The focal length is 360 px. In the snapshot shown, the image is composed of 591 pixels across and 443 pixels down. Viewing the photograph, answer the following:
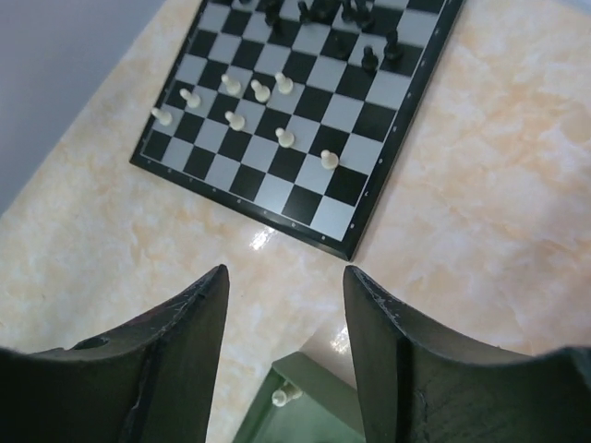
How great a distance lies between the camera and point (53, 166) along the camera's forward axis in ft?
1.577

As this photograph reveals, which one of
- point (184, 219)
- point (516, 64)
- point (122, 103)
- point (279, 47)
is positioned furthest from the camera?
point (122, 103)

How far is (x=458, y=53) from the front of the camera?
332 mm

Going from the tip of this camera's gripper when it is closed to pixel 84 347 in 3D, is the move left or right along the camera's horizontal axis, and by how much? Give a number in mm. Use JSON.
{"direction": "left", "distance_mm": 36}

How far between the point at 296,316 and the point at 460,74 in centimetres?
27.0

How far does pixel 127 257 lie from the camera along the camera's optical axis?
1.370 feet

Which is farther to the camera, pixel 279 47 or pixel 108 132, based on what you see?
pixel 108 132

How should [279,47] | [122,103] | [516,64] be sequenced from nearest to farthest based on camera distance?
1. [516,64]
2. [279,47]
3. [122,103]

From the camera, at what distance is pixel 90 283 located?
43.0cm

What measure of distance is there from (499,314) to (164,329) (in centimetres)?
28.9

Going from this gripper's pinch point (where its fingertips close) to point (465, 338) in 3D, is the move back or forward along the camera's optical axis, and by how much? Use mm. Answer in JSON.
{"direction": "back", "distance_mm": 69}

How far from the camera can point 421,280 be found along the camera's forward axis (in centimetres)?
31.3

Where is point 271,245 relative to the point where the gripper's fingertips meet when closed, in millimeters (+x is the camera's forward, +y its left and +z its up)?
(213, 20, 0)

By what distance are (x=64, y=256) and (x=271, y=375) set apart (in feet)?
1.072

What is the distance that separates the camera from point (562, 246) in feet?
0.927

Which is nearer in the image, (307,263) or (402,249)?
(402,249)

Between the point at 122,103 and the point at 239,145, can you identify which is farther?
the point at 122,103

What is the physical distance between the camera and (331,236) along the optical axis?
1.072 ft

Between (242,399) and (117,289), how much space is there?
0.193 metres

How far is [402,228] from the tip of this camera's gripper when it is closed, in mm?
202

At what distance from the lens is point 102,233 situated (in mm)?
435

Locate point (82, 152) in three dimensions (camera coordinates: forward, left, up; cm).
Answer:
(46.7, 27.7, 9.4)

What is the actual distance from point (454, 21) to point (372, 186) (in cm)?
17.0

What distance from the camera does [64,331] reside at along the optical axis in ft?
1.417

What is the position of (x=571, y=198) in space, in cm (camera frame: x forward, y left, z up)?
(28.6, -22.0, 2.1)

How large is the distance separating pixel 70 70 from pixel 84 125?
3.41 inches

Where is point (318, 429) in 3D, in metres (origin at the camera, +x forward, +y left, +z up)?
(0.310, -0.020, -0.177)
